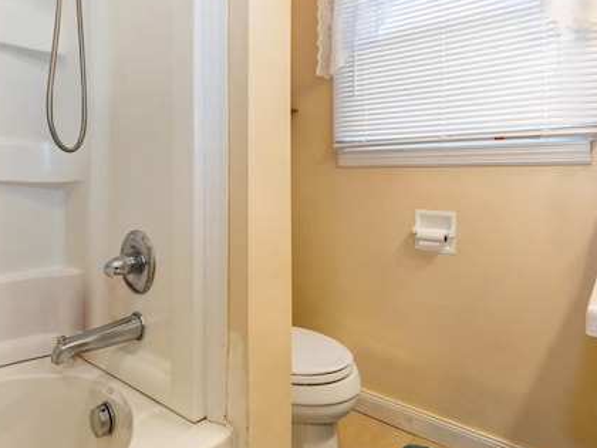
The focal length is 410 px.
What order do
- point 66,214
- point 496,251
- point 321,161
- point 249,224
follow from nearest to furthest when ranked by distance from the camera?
point 249,224, point 66,214, point 496,251, point 321,161

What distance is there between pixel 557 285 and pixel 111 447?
1.35 metres

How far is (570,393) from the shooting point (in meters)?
1.31

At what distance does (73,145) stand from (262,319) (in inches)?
30.5

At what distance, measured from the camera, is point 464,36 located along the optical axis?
1.39 meters

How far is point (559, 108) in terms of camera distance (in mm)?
1238

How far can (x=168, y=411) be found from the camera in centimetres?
84

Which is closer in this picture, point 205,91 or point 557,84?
point 205,91

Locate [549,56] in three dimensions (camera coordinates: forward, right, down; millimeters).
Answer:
(1245, 778, -520)

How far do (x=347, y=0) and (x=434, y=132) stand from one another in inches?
25.9

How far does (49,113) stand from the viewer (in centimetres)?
94

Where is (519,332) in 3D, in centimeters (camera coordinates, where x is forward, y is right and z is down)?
(139, 76, 37)

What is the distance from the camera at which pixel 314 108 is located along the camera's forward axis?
1.83 m

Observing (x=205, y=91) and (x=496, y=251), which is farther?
(x=496, y=251)

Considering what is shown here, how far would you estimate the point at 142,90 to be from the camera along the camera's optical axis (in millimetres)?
902

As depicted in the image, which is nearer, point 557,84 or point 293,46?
point 557,84

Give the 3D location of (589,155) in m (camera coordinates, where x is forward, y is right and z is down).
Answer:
(1.23, 0.89, -0.21)

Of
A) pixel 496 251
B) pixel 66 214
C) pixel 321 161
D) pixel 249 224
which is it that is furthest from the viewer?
pixel 321 161

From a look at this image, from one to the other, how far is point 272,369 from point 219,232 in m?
0.28

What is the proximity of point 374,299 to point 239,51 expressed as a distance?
125 cm

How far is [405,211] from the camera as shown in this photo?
160 centimetres

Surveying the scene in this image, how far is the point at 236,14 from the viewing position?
2.35 ft

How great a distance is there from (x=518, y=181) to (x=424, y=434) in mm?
1027
